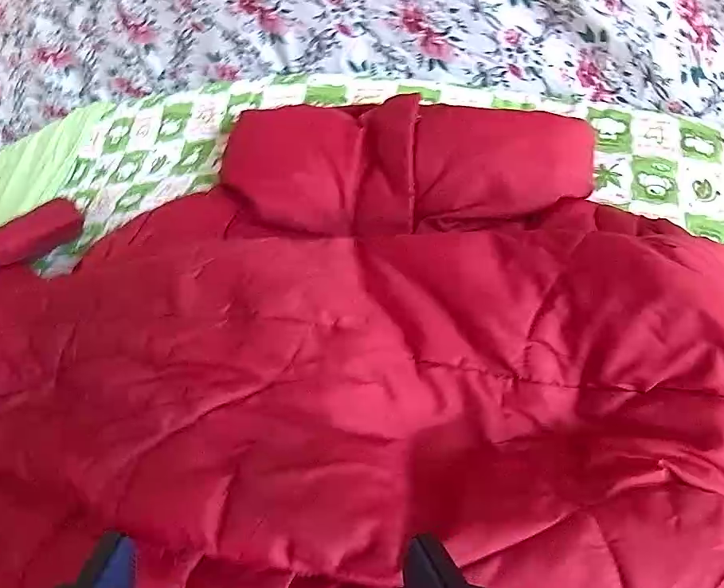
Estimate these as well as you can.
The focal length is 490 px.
Find a red padded jacket and give the pixel.
=> (336, 359)
What distance is pixel (495, 564) from the camera at? A rough figure will do. Don't use digits.
=> thirteen centimetres
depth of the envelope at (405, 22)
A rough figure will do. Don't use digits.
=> not in this picture
